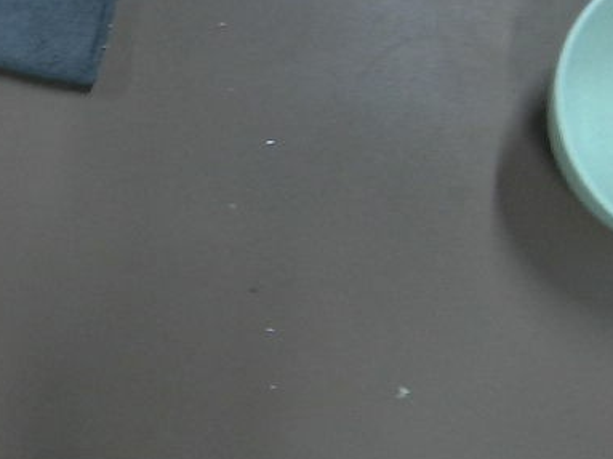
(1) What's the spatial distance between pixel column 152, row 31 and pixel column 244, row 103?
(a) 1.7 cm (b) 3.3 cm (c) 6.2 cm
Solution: (c)
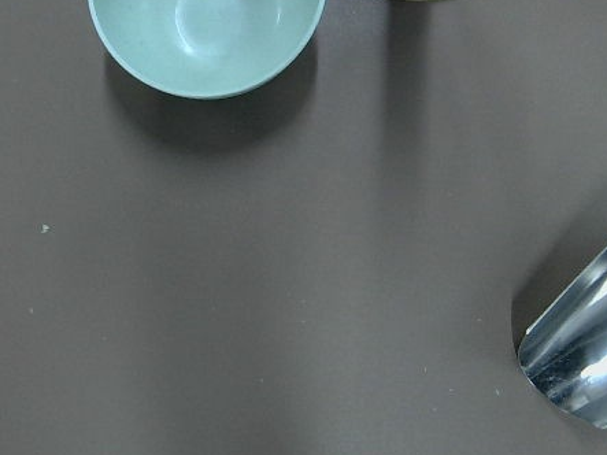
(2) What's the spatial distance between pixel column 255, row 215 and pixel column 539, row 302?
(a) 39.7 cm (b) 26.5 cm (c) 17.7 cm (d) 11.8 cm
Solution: (c)
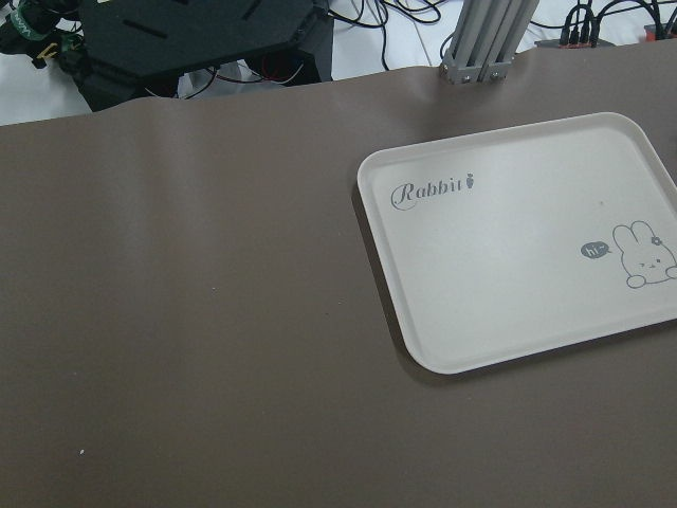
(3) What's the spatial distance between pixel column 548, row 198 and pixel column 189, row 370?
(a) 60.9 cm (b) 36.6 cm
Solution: (b)
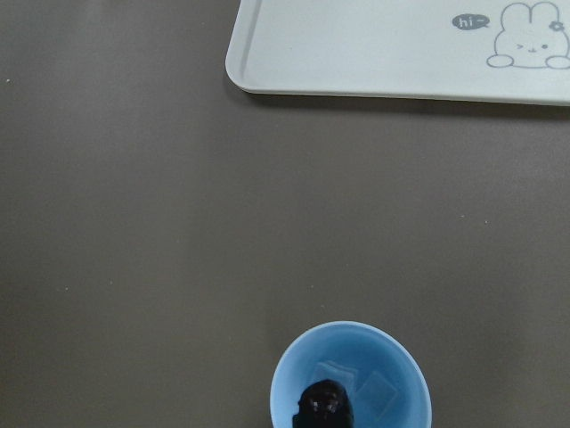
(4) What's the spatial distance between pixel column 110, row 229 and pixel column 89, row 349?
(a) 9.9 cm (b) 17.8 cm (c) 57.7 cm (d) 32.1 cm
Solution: (a)
